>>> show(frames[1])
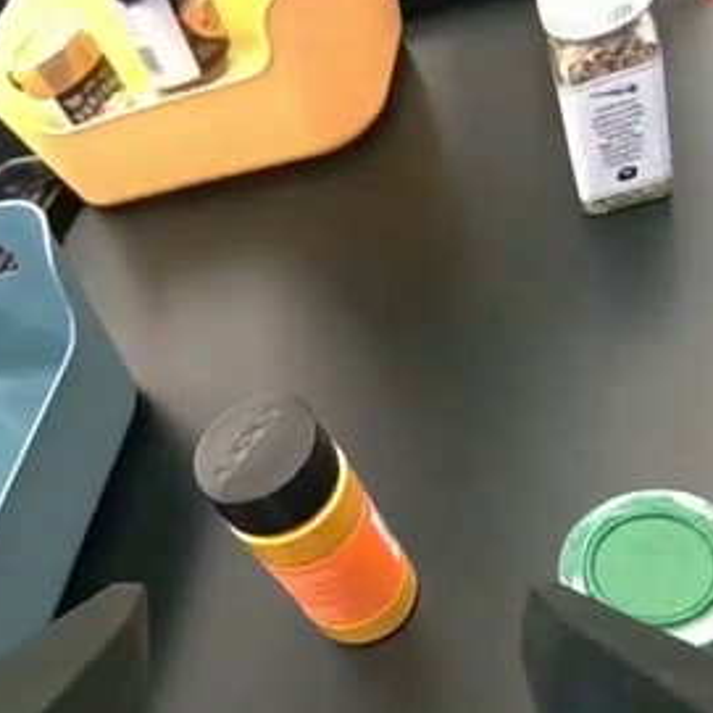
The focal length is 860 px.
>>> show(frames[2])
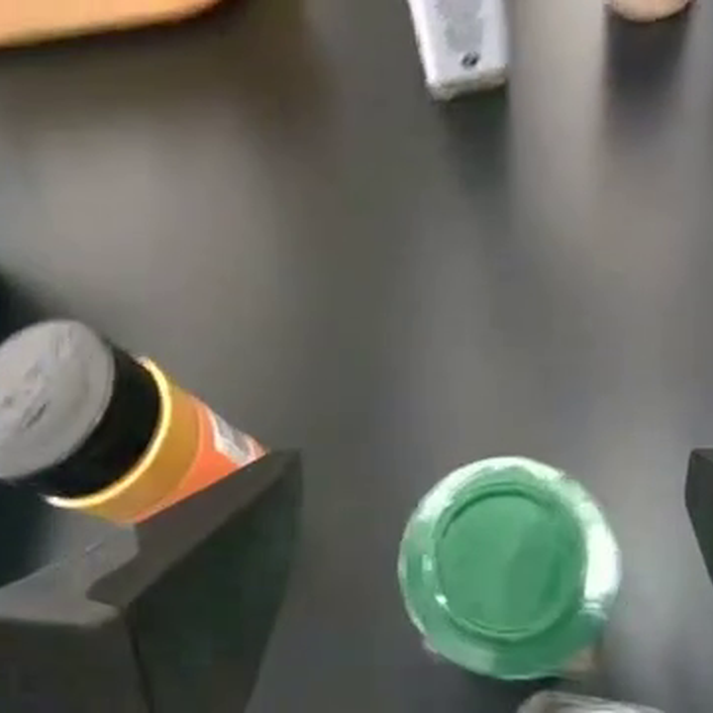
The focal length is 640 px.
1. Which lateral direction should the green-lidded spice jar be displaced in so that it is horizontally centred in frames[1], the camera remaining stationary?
Left.
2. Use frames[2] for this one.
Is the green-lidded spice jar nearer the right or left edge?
Right.
